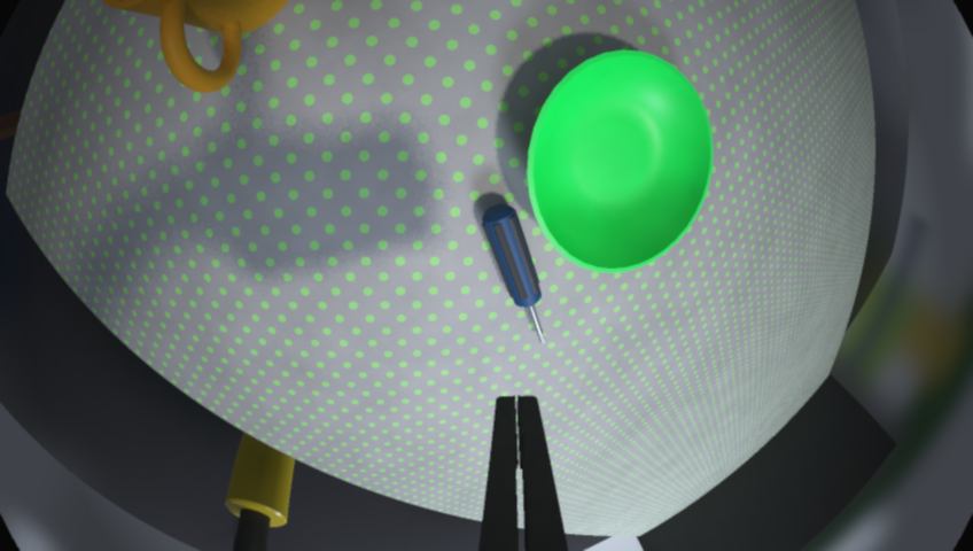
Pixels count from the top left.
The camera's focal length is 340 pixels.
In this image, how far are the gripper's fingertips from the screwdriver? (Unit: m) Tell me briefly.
Looks like 0.090 m.
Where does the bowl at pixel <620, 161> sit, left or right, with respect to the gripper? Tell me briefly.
right
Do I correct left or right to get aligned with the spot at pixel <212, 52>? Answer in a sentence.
Pretty sure it's left.
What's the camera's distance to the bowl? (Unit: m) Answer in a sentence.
The camera is 0.197 m from the bowl.
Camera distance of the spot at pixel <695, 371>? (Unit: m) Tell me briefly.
About 0.353 m.
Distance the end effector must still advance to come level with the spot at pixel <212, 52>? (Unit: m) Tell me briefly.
Roughly 0.106 m.
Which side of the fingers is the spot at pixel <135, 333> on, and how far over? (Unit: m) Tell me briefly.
From here, 0.308 m to the left.
